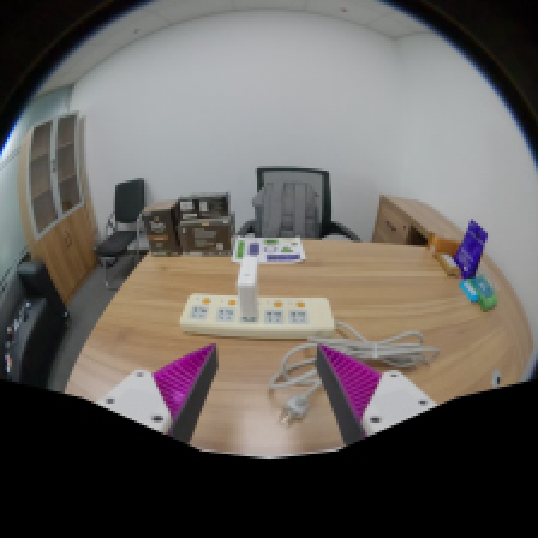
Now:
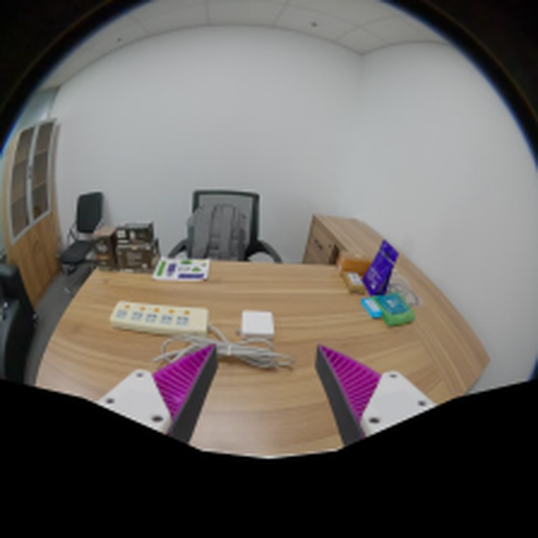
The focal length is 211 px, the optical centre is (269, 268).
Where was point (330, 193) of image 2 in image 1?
[390, 173]
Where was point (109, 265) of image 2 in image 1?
[167, 248]
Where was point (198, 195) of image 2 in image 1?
[261, 173]
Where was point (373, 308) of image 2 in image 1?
[471, 291]
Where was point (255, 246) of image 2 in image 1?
[329, 226]
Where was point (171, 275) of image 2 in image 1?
[256, 257]
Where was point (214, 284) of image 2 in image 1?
[315, 267]
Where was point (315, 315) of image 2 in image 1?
[430, 301]
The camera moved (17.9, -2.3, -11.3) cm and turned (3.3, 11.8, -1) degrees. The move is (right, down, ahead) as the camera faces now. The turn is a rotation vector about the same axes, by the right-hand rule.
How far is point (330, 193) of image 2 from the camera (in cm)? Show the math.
Match in image 1: (390, 173)
Lens distortion: too large to triangulate
Estimated depth ≈ 180.2 cm
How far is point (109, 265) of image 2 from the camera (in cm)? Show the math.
Match in image 1: (167, 248)
Lens distortion: too large to triangulate
Estimated depth ≈ 58.1 cm
